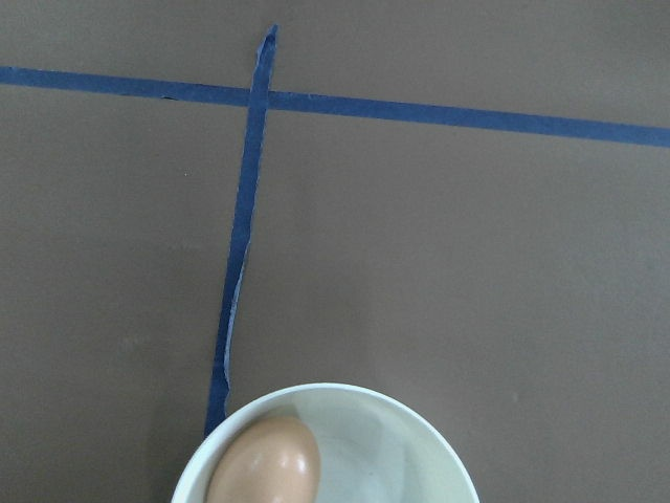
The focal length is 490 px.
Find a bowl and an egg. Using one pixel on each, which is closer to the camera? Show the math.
Bowl: at (384, 455), depth ≈ 21.9 cm
Egg: at (270, 465), depth ≈ 19.4 cm
Depths: 19.4 < 21.9
Closer: egg
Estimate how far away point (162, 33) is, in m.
0.262
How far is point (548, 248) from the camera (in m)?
0.242
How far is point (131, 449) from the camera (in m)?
0.234
